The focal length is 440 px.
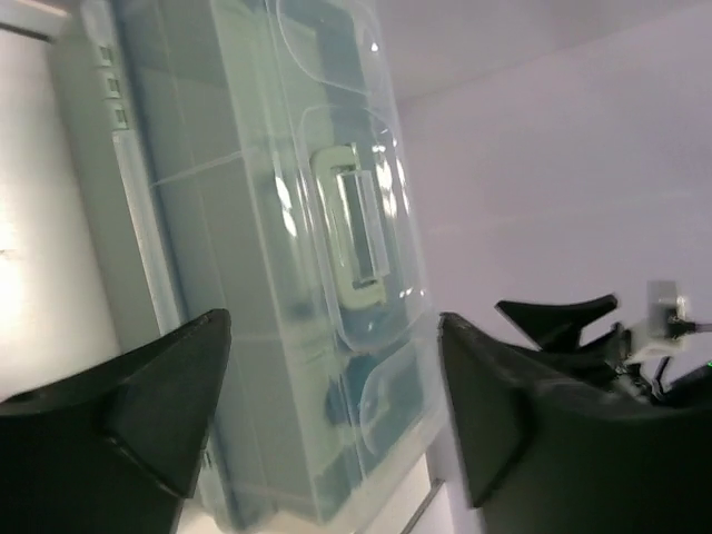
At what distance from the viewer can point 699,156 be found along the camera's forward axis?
23.20 inches

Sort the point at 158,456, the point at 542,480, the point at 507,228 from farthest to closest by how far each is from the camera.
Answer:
the point at 507,228 > the point at 158,456 > the point at 542,480

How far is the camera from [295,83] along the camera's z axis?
0.897ft

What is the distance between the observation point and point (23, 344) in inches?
12.13

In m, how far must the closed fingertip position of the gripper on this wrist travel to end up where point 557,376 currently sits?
0.079

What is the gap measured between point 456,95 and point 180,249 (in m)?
0.627

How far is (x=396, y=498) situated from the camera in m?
0.722

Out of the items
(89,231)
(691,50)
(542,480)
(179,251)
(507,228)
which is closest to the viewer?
(542,480)

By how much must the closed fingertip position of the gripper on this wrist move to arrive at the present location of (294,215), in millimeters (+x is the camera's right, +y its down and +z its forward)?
(-26, -49, 105)

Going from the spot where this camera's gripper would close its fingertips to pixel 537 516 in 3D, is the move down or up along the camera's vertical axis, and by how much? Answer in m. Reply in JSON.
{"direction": "down", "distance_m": 0.024}

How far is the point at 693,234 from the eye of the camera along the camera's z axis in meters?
0.608

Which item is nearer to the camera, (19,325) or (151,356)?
(151,356)

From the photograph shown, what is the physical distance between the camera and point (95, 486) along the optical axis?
2.91 inches

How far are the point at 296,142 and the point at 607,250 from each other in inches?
23.34

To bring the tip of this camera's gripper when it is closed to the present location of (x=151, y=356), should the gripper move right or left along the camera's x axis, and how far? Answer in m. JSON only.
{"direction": "left", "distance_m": 0.040}

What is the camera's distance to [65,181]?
1.115 ft

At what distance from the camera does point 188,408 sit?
0.114 m

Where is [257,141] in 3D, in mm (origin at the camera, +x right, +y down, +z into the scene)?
(-49, -70, 237)

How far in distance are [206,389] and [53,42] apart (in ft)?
1.119

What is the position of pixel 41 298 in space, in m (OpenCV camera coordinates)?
(-0.226, 0.020, 0.320)

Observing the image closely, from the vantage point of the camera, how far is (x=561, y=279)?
28.02 inches

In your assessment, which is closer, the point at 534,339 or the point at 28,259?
the point at 28,259

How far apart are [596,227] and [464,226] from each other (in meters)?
0.209

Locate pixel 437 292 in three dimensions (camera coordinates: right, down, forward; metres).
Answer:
(0.171, 0.039, 0.828)

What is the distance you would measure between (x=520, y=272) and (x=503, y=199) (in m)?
0.126

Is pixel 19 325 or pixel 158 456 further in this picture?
pixel 19 325

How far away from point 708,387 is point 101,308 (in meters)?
0.524
